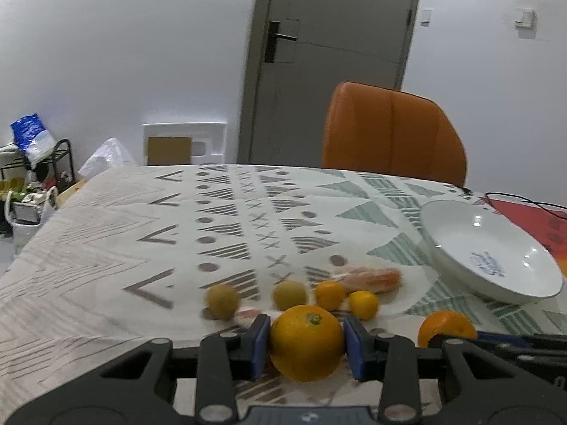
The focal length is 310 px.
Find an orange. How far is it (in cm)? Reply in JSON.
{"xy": [305, 337], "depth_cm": 12.5}
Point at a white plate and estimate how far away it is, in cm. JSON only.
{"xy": [476, 244], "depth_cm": 39.0}
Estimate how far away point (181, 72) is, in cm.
132.6
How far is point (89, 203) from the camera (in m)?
0.337
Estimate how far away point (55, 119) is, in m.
1.214
